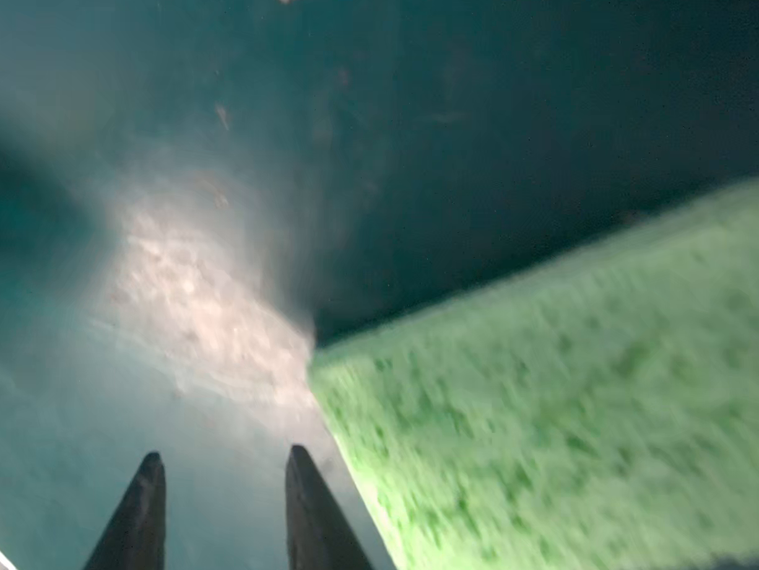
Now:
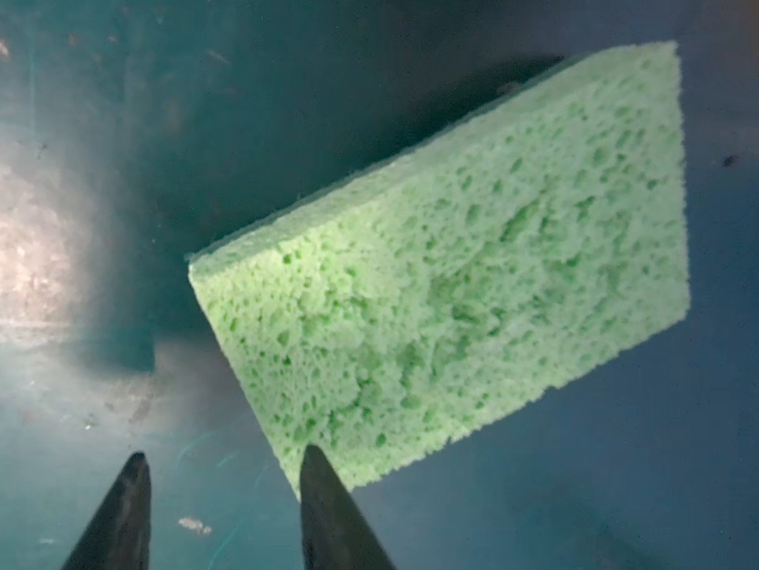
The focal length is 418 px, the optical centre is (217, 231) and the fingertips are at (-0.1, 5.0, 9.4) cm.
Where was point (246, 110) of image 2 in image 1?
[400, 224]
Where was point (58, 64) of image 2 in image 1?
[258, 206]
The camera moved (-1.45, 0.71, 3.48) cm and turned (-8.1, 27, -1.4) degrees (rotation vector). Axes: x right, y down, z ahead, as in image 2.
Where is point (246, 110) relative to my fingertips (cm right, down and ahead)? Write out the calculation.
In image 1: (400, 224)
Lens distortion: small, but non-square pixels can throw off triangulation
Depth ≈ 10.2 cm
Right of the camera ≈ 0.7 cm
Down from the camera ≈ -2.8 cm
Offset = (right, down, depth) - fingertips = (0.7, -2.8, 10.2) - (-0.1, 5.0, 9.4) = (0.8, -7.8, 0.8) cm
Between the fingers? no
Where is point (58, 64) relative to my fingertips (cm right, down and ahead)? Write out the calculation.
In image 1: (258, 206)
Lens distortion: small, but non-square pixels can throw off triangulation
Depth ≈ 9.3 cm
Right of the camera ≈ -3.5 cm
Down from the camera ≈ -3.5 cm
Offset = (right, down, depth) - fingertips = (-3.5, -3.5, 9.3) - (-0.1, 5.0, 9.4) = (-3.4, -8.5, -0.1) cm
Between the fingers? no
